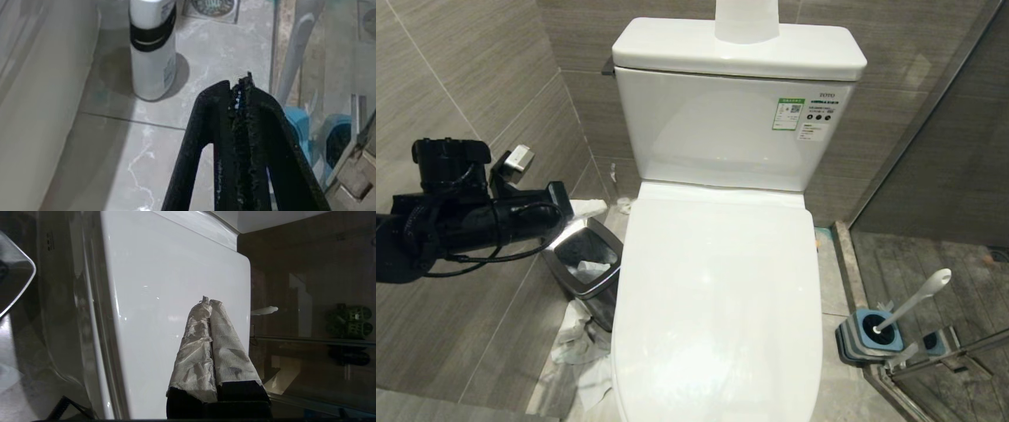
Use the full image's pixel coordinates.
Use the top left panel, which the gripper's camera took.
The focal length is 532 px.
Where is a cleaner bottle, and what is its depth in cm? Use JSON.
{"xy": [152, 24], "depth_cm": 68.0}
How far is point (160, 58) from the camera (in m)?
0.725
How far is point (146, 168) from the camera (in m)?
0.758
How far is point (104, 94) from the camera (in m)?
0.813
